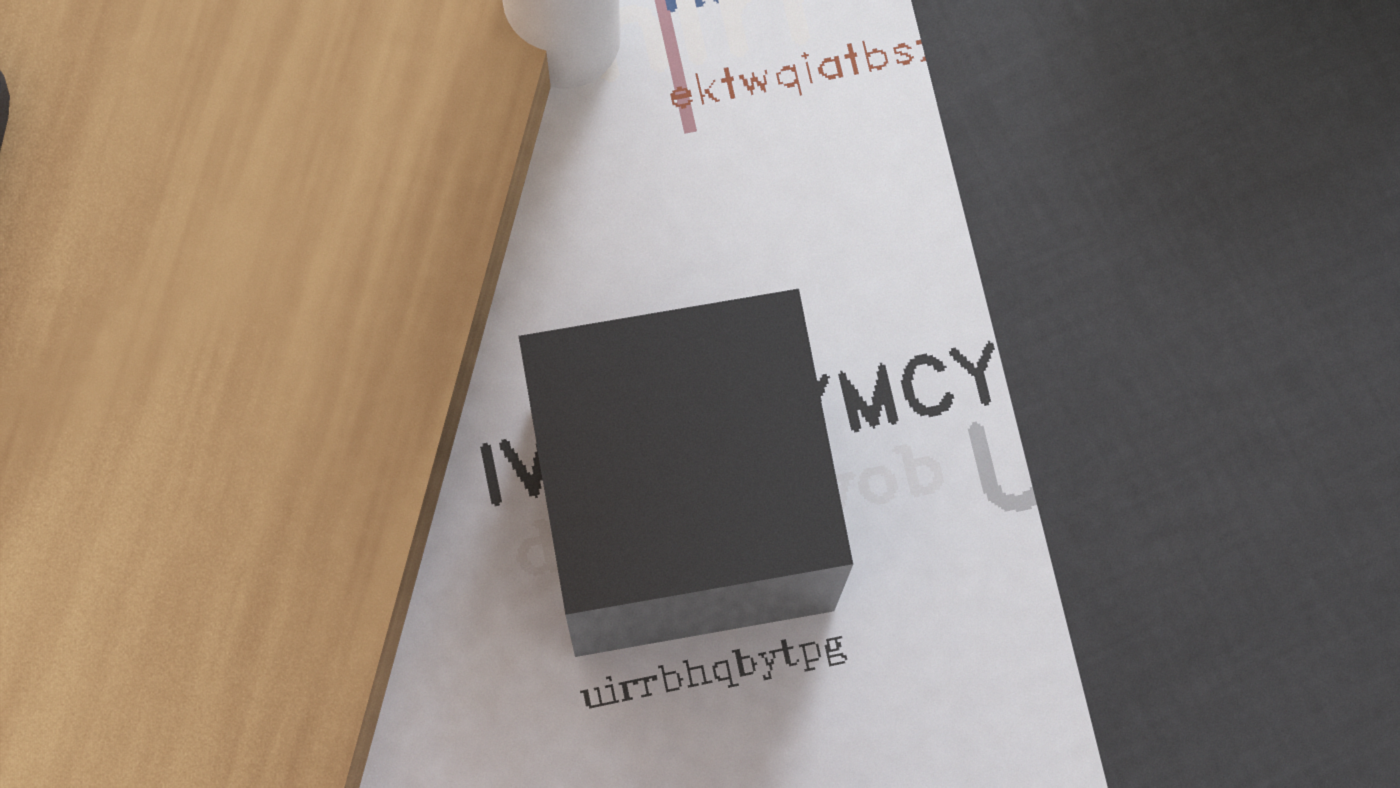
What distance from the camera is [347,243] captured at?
35.0 centimetres

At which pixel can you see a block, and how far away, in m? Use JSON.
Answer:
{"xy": [686, 471], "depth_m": 0.320}

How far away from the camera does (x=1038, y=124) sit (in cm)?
37.1

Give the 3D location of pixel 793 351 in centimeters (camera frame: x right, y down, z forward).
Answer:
(1.2, -0.5, 32.4)

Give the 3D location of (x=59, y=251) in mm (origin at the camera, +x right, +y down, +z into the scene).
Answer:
(-88, -20, 349)

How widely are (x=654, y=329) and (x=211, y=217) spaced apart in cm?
6.9

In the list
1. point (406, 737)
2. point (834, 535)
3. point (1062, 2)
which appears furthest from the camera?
point (1062, 2)

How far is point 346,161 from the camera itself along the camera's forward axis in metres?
0.35

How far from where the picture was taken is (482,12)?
0.36 meters

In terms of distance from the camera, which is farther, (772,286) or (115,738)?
(772,286)

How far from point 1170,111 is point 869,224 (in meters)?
0.05

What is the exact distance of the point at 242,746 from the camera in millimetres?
333

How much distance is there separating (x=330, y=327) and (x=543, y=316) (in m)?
0.03

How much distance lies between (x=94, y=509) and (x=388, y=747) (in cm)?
5.1

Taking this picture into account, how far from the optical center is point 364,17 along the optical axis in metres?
0.36

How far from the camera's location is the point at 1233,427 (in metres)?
0.36

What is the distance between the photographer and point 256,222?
35.1 centimetres

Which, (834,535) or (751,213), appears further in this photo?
(751,213)
